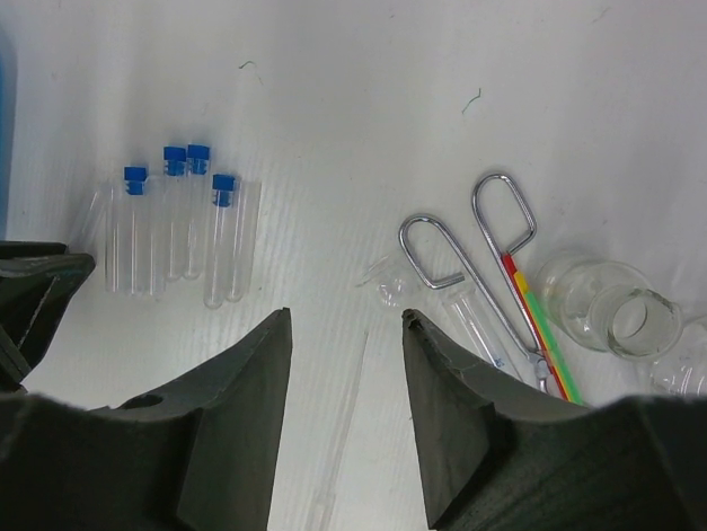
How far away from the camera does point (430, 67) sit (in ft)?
0.84

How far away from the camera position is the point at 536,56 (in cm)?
25.1

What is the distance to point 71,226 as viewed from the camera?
0.28 m

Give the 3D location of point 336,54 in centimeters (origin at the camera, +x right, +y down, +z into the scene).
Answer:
(-1.0, -12.4, 25.9)

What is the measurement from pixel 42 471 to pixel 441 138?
25.6cm

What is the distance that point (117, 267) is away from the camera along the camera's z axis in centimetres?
28.7

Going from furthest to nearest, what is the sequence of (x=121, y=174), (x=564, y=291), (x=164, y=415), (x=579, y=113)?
(x=121, y=174) → (x=579, y=113) → (x=564, y=291) → (x=164, y=415)

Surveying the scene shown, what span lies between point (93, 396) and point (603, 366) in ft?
1.11

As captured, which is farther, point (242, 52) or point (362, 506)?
point (362, 506)

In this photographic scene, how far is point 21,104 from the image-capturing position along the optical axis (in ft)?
0.91

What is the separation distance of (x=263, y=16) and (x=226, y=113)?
60 mm

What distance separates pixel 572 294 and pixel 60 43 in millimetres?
333

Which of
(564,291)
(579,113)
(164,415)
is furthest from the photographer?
(579,113)

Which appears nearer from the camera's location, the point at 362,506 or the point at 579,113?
the point at 579,113

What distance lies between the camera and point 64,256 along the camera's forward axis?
0.862 ft

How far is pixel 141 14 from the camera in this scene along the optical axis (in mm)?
264

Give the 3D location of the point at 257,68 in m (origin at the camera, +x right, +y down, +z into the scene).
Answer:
(-0.057, -0.118, 0.263)

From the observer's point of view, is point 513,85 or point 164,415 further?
point 513,85

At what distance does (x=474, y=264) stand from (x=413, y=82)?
114mm

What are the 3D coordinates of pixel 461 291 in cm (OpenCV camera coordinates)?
(6.7, 1.6, 27.1)

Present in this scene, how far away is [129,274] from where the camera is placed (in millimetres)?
287

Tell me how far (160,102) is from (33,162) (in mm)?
96

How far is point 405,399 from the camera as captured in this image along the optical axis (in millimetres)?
284
